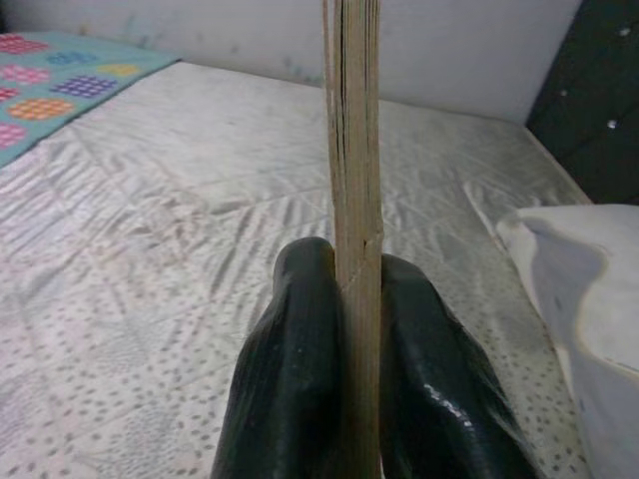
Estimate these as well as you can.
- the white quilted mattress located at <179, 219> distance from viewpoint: 68.9 cm
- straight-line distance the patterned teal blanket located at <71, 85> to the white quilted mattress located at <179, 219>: 67.4 cm
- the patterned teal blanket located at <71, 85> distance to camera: 106.5 cm
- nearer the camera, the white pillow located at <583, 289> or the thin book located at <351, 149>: The thin book
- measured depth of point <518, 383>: 53.0 cm
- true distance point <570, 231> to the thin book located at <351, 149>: 66.9 cm
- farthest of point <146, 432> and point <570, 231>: Point <570, 231>
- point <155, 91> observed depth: 113.0 cm
